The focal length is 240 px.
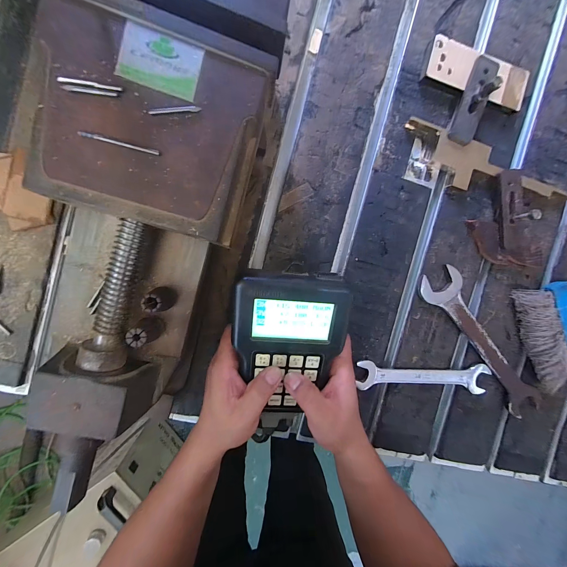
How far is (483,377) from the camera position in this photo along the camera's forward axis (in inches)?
13.15

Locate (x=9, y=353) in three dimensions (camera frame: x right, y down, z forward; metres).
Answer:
(-0.286, 0.073, 0.253)

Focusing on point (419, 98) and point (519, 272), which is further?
point (519, 272)

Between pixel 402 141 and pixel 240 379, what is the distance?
1.096ft

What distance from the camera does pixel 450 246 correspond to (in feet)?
1.028

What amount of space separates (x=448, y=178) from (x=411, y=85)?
0.399ft

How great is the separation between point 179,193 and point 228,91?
3.09 inches

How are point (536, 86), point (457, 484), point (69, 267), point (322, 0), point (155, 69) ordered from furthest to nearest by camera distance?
point (457, 484) → point (536, 86) → point (322, 0) → point (69, 267) → point (155, 69)

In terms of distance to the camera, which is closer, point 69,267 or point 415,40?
point 69,267

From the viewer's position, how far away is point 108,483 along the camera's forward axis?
68.6 cm

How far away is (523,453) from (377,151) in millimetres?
484

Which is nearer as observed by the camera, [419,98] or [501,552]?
[419,98]

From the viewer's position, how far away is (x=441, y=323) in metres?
0.319

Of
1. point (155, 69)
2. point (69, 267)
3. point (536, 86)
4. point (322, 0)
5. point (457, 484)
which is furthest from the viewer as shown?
point (457, 484)

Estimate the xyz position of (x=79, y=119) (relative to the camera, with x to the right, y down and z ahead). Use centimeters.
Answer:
(-13.1, -10.5, 15.6)

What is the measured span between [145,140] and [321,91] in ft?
0.711

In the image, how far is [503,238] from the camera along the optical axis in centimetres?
31.2

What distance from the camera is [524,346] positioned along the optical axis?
33.3 centimetres

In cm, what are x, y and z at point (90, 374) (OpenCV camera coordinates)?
(-13.7, 6.4, 17.1)

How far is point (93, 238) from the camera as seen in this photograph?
0.199m

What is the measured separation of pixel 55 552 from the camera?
26.42 inches

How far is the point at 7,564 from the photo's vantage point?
2.146ft

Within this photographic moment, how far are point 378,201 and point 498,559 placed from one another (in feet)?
7.068
